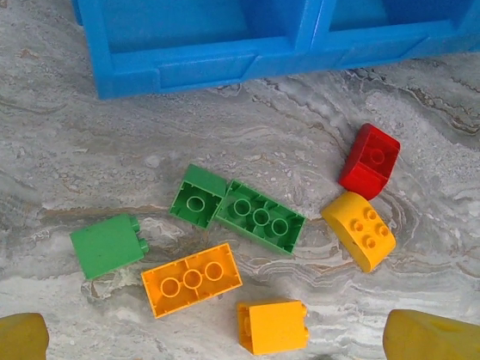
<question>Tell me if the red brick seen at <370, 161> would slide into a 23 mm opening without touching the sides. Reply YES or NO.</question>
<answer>NO.</answer>
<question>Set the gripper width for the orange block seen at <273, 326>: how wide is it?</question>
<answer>About 3.2 cm.</answer>
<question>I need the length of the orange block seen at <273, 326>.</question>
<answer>About 5.0 cm.</answer>
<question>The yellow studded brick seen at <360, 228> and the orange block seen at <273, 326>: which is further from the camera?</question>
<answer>The yellow studded brick.</answer>
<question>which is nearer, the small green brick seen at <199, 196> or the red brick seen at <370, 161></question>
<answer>The small green brick.</answer>
